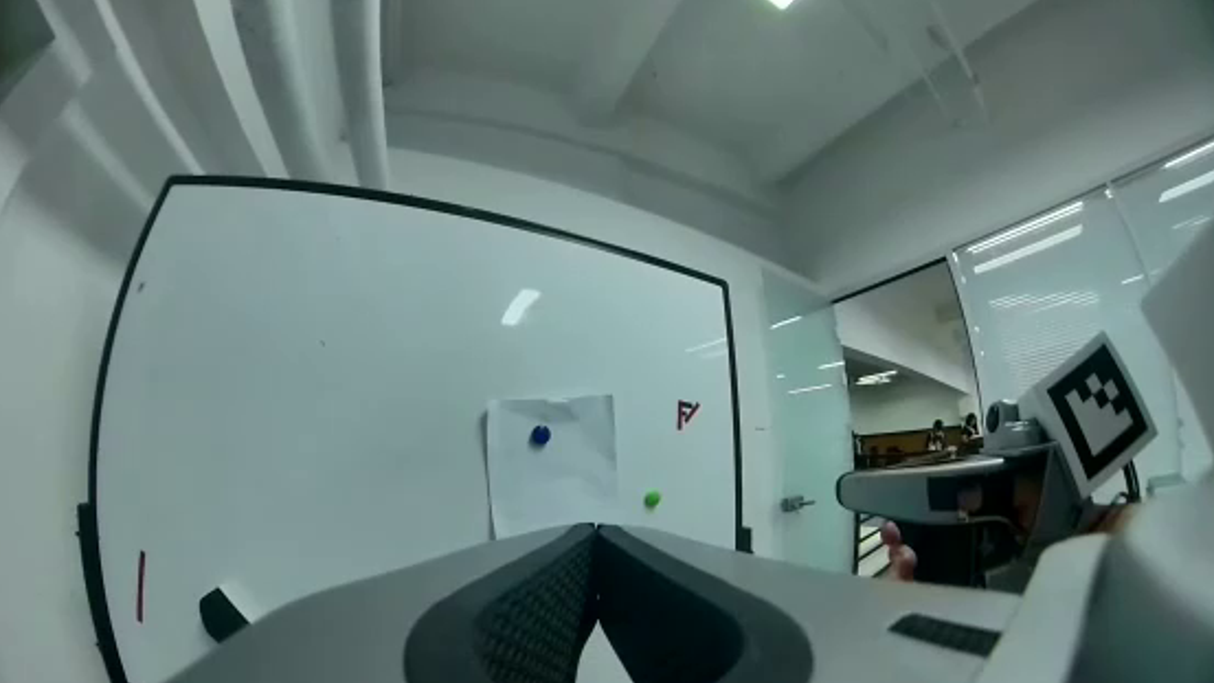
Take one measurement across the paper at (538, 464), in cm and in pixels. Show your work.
Physical span ~ 21.1 cm
Endpoints: (485, 469), (615, 459)
Span in pixels = sqrt((615 - 485)**2 + (469 - 459)**2) = 130 px
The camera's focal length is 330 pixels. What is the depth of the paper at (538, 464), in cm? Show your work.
Depth = focal length * physical span / span in pixels = 330 * 21.1 / 130 = 53.6 cm
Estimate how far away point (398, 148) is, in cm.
124.6
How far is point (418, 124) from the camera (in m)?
1.328
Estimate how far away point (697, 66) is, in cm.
160.7
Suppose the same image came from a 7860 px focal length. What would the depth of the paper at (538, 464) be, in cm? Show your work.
Depth = focal length * physical span / span in pixels = 7860 * 21.1 / 130 = 1275.7 cm
